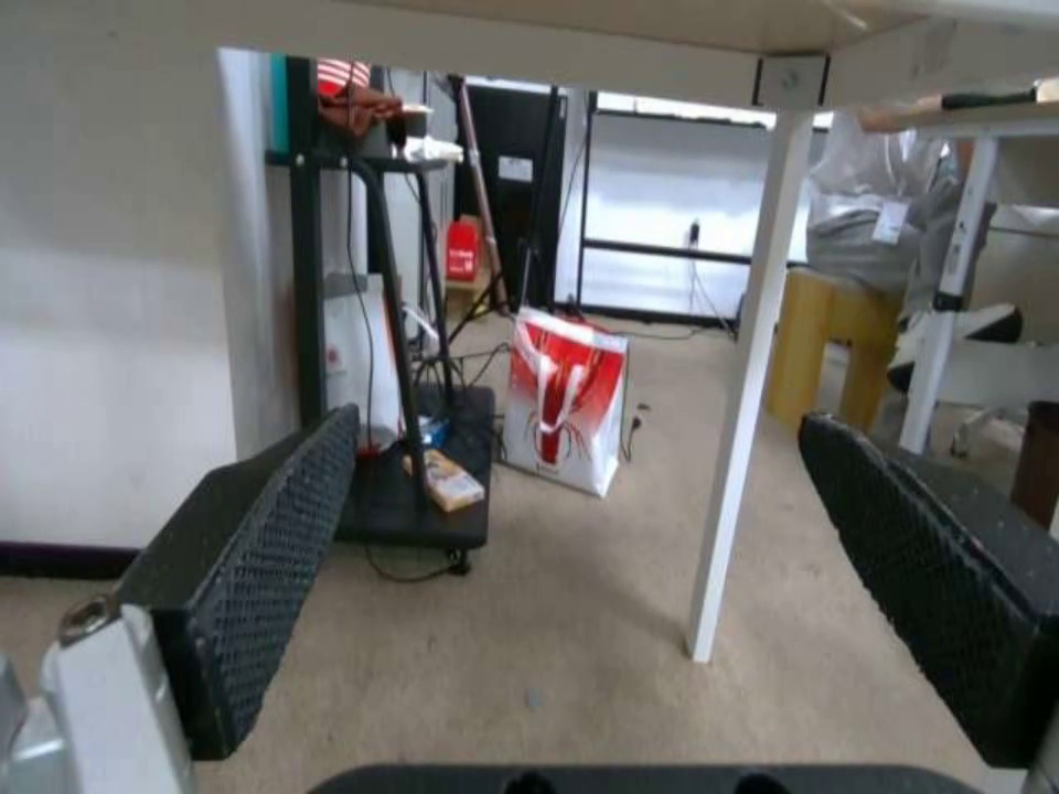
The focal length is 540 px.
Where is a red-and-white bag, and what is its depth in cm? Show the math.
Location: (568, 365)
Opposite edges: (508, 396), (621, 407)
Size in the image = sqrt((621 - 508)**2 + (407 - 396)**2) = 114 px
Actual size ~ 28.5 cm
Depth = focal length * actual size / size in the image = 540 * 28.5 / 114 = 135.0 cm
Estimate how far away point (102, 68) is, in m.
0.734
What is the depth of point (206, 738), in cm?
6.9
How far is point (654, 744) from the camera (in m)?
0.762
